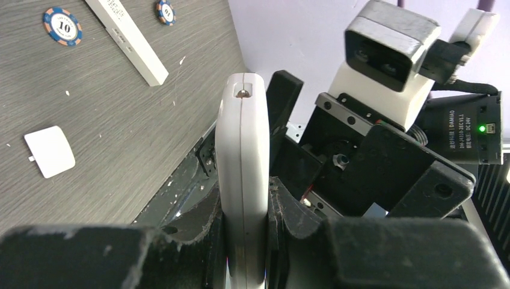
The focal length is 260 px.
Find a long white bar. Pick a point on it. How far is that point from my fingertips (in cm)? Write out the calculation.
Where the fingertips would meet: pixel (249, 177), depth ≈ 14.9 cm
Long white bar: pixel (129, 42), depth ≈ 35.0 cm
Ahead = object depth - fingertip depth = 35.0 - 14.9 = 20.1 cm
Right of the fingertips ≈ -16.8 cm
Down from the fingertips ≈ -15.8 cm
Straight-line distance = sqrt(ahead^2 + right^2 + down^2) = sqrt(20.1^2 + (-16.8)^2 + (-15.8)^2) = 30.6 cm
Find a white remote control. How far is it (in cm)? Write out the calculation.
Location: (242, 150)
Edge pixels: (218, 180), (268, 180)
Apparent size = 268 - 218 = 50 px
Physical size ≈ 1.6 cm
Distance from the camera = focal length * physical size / apparent size = 260 * 1.6 / 50 = 8.3 cm
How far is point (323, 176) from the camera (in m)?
0.21
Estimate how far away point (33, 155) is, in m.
0.26
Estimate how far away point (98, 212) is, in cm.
32.6
